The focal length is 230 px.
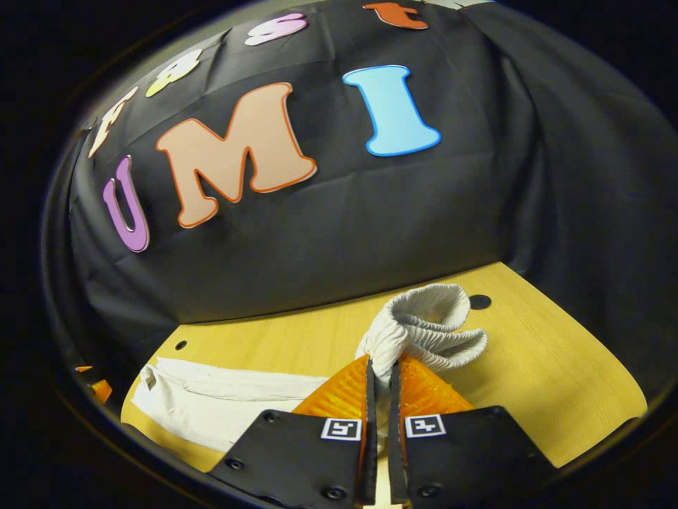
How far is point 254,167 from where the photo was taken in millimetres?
386

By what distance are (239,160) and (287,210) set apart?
156mm

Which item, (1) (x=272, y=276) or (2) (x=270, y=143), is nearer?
(2) (x=270, y=143)

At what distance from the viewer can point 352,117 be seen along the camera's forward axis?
1.111 feet

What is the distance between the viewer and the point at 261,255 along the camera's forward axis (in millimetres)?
476

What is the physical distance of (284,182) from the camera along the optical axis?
39.9 centimetres

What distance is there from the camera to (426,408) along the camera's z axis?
7.0 cm

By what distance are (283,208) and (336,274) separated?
0.20 metres

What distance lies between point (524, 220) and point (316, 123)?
544mm

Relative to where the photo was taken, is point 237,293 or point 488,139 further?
point 237,293

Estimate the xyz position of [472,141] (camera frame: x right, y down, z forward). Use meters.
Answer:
(0.255, -0.265, 0.346)

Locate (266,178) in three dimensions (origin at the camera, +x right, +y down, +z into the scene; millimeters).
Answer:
(-143, -162, 396)

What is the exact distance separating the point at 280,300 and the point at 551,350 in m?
0.57

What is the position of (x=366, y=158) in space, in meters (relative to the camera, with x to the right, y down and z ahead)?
(0.043, -0.198, 0.374)

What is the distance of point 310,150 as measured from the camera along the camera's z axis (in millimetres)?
370

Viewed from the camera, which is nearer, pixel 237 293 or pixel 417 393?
pixel 417 393

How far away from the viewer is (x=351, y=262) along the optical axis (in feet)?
1.56

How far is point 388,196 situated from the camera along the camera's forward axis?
40.6 cm

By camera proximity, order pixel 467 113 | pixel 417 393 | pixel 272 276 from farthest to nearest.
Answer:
pixel 272 276 → pixel 467 113 → pixel 417 393

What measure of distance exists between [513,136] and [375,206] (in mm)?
383

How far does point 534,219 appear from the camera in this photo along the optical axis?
404 mm

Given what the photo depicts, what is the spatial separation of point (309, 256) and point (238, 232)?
0.548 feet

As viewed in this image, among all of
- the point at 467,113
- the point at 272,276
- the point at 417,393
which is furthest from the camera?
the point at 272,276
